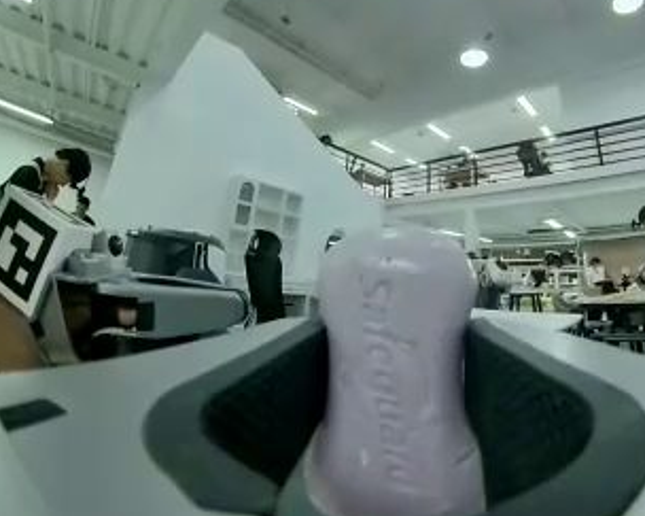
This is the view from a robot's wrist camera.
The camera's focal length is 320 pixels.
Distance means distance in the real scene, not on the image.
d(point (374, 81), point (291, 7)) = 2.95 m
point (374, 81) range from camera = 7.19 m
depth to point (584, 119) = 4.37 m
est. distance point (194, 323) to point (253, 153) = 4.05 m
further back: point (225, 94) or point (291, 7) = point (291, 7)
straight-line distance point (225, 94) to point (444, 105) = 5.35 m
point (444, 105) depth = 6.57 m
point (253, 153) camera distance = 3.98 m
